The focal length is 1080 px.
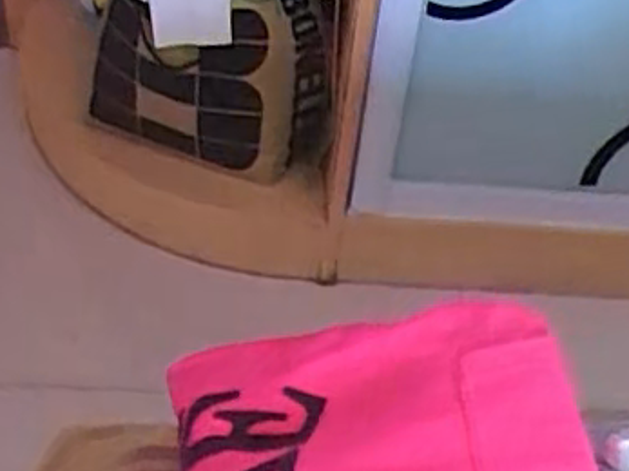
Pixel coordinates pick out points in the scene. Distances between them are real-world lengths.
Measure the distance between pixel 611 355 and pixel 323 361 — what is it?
3.905ft

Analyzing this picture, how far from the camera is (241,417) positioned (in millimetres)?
626

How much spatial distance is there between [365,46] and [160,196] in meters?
0.37

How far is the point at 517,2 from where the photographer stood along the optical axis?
4.454ft

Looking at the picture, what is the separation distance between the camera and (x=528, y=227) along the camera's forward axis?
61.37 inches

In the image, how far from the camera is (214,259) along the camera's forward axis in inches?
63.36

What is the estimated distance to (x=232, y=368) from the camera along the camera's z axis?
0.66 metres

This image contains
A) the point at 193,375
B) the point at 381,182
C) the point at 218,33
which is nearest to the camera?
the point at 193,375

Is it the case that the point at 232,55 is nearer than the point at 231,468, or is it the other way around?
the point at 231,468

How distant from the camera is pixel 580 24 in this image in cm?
140.0

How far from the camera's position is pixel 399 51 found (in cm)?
140.1

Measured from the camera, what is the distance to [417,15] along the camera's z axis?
4.387 feet

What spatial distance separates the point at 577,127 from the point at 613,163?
0.08 meters

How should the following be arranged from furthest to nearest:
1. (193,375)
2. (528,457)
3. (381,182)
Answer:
(381,182) > (193,375) > (528,457)

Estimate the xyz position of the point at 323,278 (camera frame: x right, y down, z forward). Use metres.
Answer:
(0.014, 0.063, 1.586)

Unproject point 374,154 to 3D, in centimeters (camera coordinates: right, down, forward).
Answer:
(8.3, -11.2, 150.0)

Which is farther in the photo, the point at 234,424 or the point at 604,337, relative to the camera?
the point at 604,337

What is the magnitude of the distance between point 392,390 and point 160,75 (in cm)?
93.9

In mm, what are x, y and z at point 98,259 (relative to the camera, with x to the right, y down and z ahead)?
(-318, 36, 1594)

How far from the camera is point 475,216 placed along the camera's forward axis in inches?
59.84

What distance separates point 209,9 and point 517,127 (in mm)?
446

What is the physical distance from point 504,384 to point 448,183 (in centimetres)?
89.7

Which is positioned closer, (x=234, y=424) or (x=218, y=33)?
(x=234, y=424)
